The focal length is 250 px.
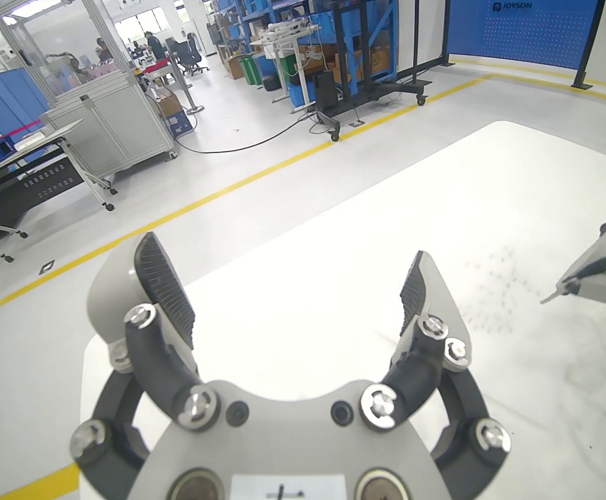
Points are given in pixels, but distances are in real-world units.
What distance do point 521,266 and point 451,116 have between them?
7.306 feet

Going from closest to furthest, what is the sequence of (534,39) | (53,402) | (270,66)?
(53,402)
(534,39)
(270,66)

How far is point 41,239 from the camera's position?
2.19 metres

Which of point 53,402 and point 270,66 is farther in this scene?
point 270,66

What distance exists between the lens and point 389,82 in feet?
7.96

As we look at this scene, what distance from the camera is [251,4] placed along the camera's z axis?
4171mm

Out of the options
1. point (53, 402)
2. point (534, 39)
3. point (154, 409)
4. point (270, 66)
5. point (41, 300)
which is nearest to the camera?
point (154, 409)

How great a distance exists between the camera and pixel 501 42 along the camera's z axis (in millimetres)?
2261

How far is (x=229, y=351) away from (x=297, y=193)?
153.4 centimetres

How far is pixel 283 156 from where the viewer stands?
2.20 metres

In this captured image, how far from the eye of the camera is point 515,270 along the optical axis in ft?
1.07

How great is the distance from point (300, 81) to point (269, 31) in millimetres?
583

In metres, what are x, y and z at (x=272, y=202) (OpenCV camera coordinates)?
(-0.218, -0.343, 1.767)

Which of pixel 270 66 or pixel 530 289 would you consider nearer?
pixel 530 289

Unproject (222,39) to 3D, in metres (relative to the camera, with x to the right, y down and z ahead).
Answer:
(-2.195, -5.780, 6.305)

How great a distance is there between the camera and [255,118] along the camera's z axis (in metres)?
3.09

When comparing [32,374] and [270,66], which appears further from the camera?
[270,66]

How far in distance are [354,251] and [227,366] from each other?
24.9 cm

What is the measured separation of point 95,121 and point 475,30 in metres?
4.09

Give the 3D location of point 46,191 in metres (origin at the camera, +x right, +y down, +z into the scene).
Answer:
(-2.430, -0.550, 2.126)

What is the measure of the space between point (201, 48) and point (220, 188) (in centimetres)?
698.0

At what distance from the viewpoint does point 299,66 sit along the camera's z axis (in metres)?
2.63

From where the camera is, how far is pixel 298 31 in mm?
2493
